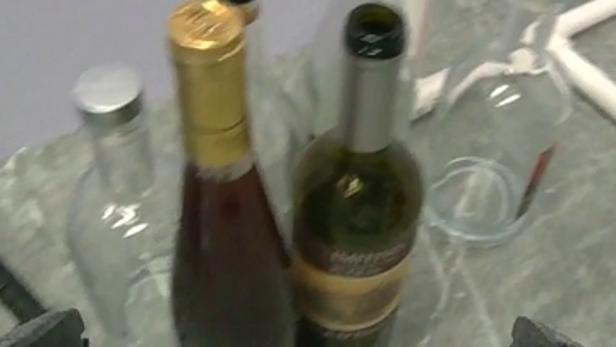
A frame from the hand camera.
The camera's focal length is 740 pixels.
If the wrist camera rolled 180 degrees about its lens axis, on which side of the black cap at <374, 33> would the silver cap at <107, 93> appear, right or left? Right
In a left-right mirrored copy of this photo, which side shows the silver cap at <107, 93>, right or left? Right
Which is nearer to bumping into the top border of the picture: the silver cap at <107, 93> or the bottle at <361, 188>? The silver cap
